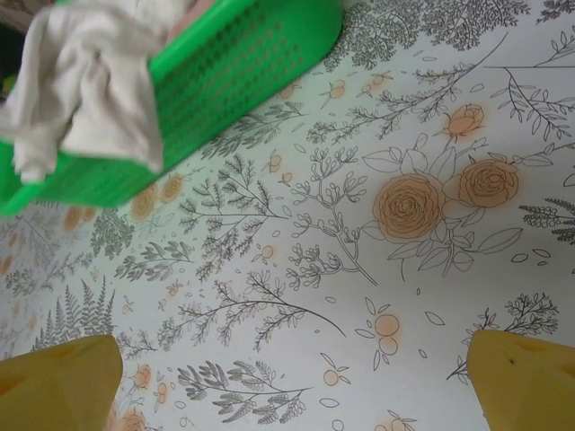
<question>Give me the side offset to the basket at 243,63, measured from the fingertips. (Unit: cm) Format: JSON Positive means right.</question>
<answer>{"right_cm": -3.2}</answer>
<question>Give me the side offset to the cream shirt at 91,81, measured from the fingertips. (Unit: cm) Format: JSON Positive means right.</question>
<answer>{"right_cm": -12.4}</answer>
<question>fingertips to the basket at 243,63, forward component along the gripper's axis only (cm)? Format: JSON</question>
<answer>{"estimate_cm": 19.7}</answer>
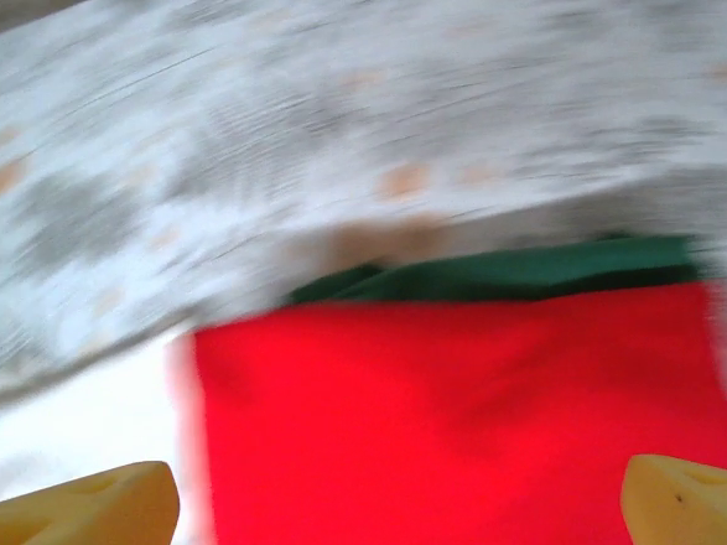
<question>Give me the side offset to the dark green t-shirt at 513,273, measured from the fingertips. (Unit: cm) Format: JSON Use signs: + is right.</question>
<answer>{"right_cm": 6.0}</answer>
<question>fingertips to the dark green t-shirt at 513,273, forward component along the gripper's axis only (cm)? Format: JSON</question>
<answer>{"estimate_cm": 15.7}</answer>
